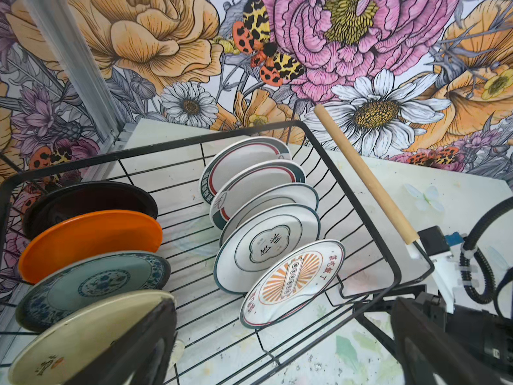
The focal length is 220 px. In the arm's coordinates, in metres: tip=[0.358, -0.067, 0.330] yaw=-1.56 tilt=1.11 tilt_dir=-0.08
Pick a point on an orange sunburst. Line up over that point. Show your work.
Orange sunburst: pixel (291, 280)
Spot straight below the gripper: (245, 347)
Gap right in the picture ≈ 0.053 m
Gap up in the picture ≈ 0.070 m
Picture right, in the arm's axes = (cos(yaw), sin(yaw)) = (cos(-1.56), sin(-1.56)) = (0.011, -1.000)
Picture up, in the arm's axes = (-sin(yaw), cos(yaw)) = (1.000, 0.011)
Move = gap right × picture right + gap up × picture up = 0.053 × (0.011, -1.000) + 0.070 × (1.000, 0.011) = (0.071, -0.052) m
New position = tip + move = (0.358, -0.067) + (0.071, -0.052) = (0.429, -0.119) m
Length of the move = √(0.071² + (-0.052)²) = 0.088 m
Already lined up (within 0.02 m)? 0.088 ≥ 0.02, so no
